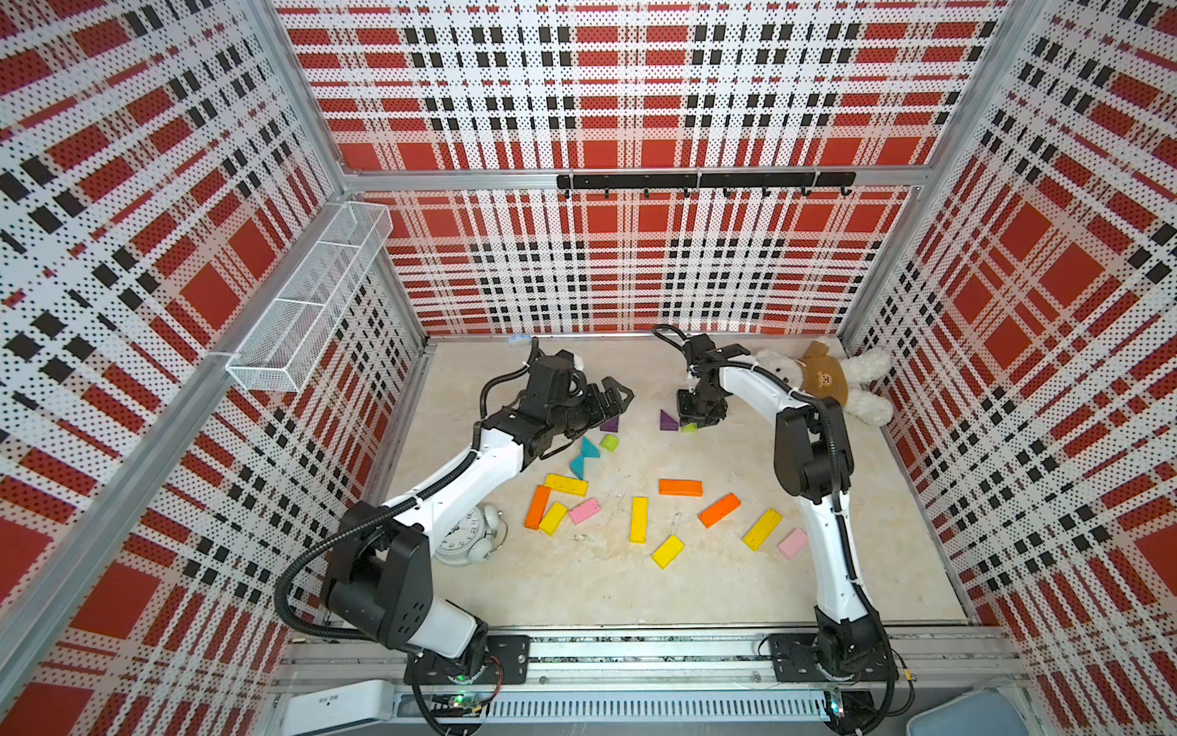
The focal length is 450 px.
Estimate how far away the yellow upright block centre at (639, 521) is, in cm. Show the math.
Opposite edges: (639, 497), (639, 545)
True span ≈ 9.4 cm
Apparent span = 545 - 497 = 48 px
Depth = focal length × true span / apparent span = 450 × 9.4 / 48 = 88.1 cm
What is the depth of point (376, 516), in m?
0.435
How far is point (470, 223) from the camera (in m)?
1.011
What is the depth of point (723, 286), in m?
1.183
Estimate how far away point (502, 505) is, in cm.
92.6
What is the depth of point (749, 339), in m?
1.281
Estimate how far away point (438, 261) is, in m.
1.089
